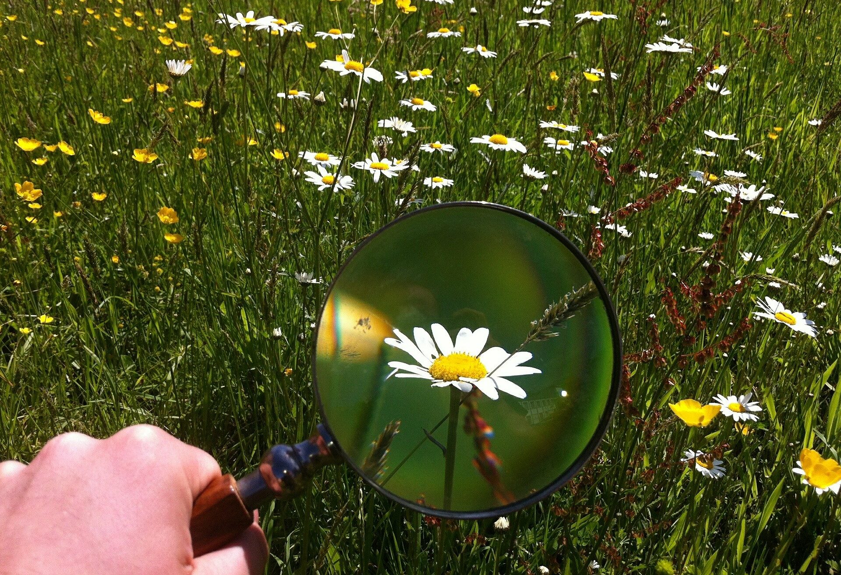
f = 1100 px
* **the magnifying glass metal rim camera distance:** 0.35 m.
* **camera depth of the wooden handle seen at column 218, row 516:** 0.31 m.
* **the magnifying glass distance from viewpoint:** 0.34 m.
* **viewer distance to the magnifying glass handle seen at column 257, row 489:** 0.31 m.
